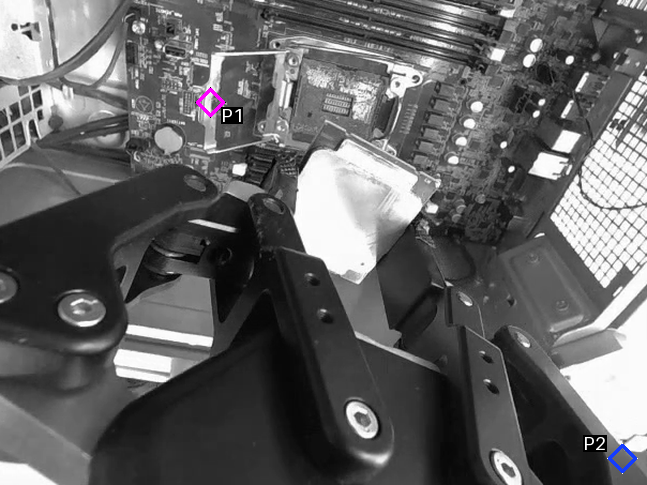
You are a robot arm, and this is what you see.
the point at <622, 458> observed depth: 85 mm
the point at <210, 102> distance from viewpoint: 239 mm
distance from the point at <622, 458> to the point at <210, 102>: 233 mm
